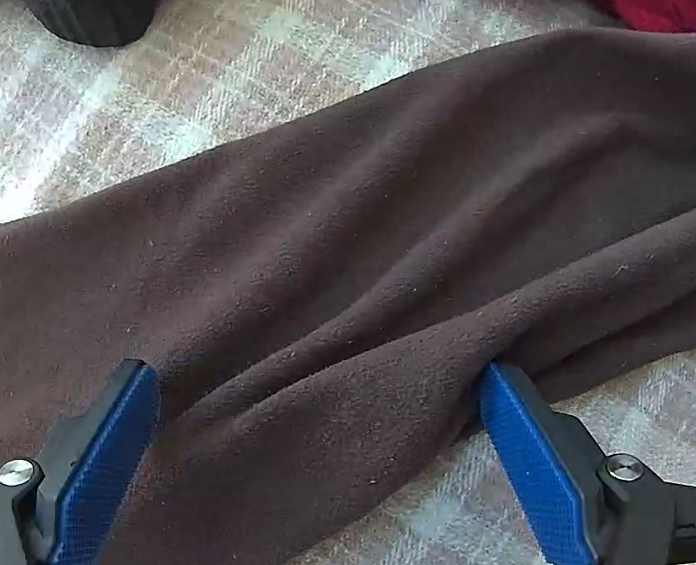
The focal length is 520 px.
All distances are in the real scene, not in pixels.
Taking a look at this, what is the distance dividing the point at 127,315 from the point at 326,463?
2.45 inches

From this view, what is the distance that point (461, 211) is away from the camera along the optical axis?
0.123 m

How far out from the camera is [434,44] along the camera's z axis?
11.7 cm

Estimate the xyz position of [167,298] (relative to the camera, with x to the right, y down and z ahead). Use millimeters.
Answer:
(-45, 5, 123)

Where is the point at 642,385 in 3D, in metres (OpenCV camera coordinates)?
(0.082, 0.031, 0.124)

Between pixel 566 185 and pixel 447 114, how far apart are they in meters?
0.038

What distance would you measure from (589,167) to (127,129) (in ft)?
0.403

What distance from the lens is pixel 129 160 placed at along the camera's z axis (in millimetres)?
116

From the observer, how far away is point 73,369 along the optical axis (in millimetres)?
121

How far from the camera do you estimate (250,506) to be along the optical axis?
117mm

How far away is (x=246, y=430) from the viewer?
0.115 metres

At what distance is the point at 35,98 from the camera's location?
0.115 metres

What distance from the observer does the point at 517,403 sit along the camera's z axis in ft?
0.322

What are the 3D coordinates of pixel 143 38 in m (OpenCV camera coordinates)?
(-0.054, -0.064, 0.117)

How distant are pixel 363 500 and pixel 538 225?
0.082 metres

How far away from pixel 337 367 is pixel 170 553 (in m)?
0.067

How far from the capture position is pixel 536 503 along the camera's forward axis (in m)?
0.083

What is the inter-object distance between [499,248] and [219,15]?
3.74 inches
